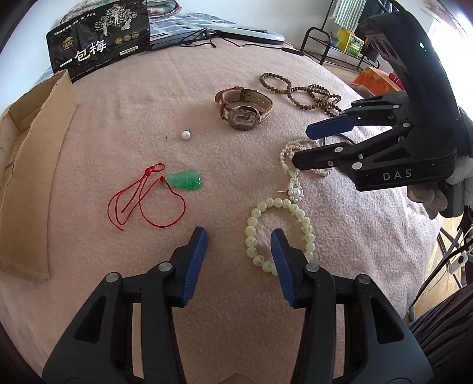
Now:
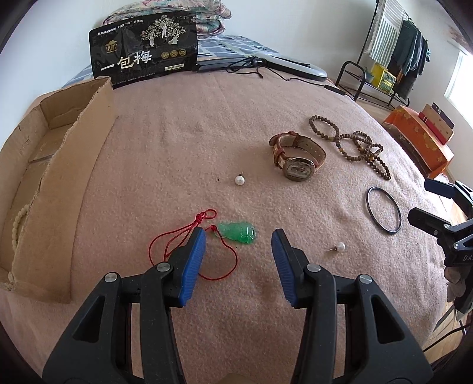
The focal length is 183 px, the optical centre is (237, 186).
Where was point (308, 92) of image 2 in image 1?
[263, 55]
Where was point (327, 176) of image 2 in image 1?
[277, 123]
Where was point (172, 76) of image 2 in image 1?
[127, 59]
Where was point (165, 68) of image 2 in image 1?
[119, 53]
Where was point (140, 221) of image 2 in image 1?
[99, 187]
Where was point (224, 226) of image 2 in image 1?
[172, 175]
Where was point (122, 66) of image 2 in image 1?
[79, 59]
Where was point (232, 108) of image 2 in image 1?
[181, 76]
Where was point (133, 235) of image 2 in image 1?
[94, 200]
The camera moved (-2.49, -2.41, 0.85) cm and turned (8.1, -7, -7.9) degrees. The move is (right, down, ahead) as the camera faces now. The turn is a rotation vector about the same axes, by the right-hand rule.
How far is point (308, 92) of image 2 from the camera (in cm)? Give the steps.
Match in image 1: (263, 55)
Lens distortion: too large to triangulate
Depth ~ 35.9 cm
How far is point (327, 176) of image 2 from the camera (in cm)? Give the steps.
Match in image 1: (277, 123)
Lens distortion: too large to triangulate
Depth ~ 19.0 cm
